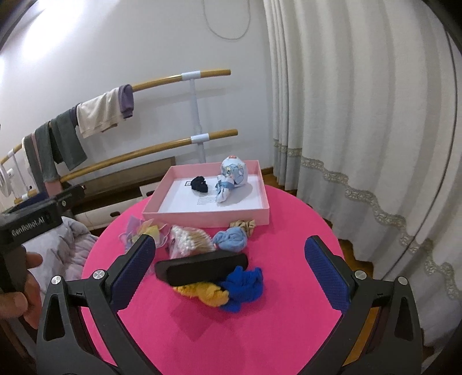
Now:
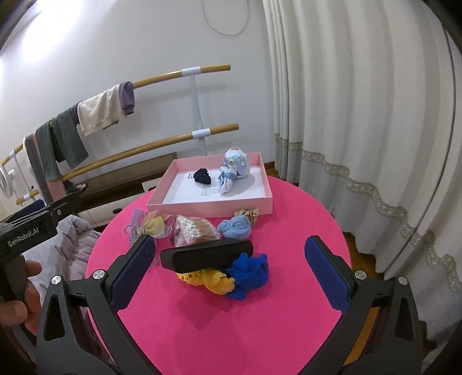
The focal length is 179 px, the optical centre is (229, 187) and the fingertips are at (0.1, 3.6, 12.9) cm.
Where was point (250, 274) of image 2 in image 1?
[245, 287]
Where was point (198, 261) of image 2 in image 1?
[192, 274]
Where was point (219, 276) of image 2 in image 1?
[213, 290]
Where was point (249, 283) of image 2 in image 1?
[244, 297]
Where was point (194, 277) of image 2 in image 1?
[188, 289]
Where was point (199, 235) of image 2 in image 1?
[194, 247]
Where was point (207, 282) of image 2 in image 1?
[201, 294]
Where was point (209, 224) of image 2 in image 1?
[205, 235]
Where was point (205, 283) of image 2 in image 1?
[199, 295]
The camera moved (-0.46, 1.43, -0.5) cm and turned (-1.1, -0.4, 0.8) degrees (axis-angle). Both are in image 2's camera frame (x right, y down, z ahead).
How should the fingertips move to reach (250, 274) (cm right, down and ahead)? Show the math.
In image 1: (245, 287)
Lens distortion: too large to triangulate
Depth: about 23.4 cm
Right of the camera: about 3.1 cm
Down from the camera: about 12.5 cm
Offset = (right, down, depth) - fingertips = (3.1, 12.5, 23.4) - (0.1, 3.6, 12.9) = (3.0, 8.9, 10.5) cm
Would closing now pinch that exact spot? no
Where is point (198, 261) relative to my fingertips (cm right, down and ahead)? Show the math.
In image 1: (192, 274)
Lens distortion: too large to triangulate
Depth: about 22.0 cm
Right of the camera: about -4.1 cm
Down from the camera: about 9.8 cm
Offset = (right, down, depth) - fingertips = (-4.1, 9.8, 22.0) - (0.1, 3.6, 12.9) = (-4.2, 6.2, 9.1) cm
Would closing now pinch that exact spot? no
